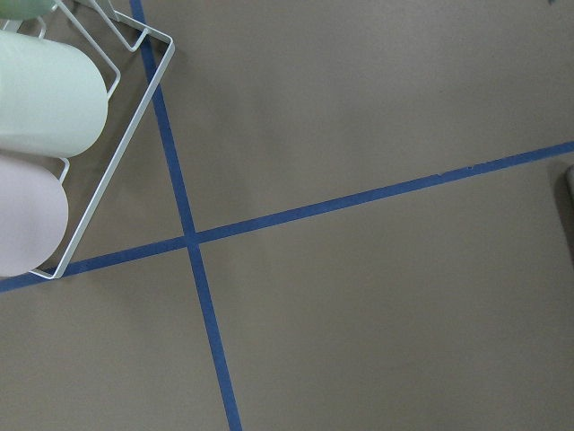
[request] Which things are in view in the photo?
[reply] A white wire rack, pale rounded cup-like objects, a grey-brown surface with blue lines, and part of an object at the right edge
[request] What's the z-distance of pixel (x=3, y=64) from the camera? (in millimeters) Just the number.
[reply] 208
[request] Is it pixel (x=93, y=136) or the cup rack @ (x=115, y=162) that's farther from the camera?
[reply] cup rack @ (x=115, y=162)
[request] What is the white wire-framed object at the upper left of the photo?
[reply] A wire rack
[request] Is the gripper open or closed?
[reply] It cannot be determined; the gripper is not clearly visible
